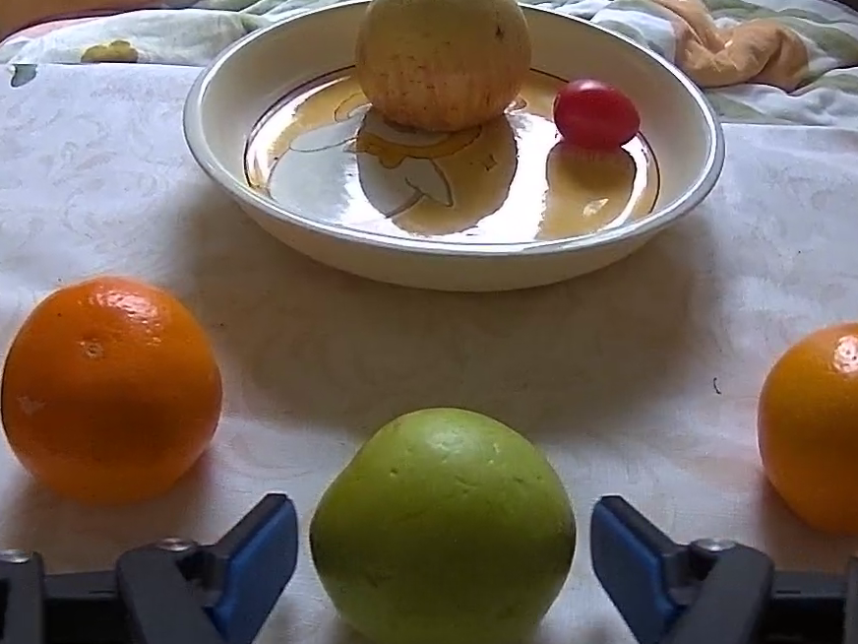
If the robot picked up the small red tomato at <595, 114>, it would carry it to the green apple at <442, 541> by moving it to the left in the frame.
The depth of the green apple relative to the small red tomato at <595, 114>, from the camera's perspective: closer.
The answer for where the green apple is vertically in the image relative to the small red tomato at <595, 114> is down.
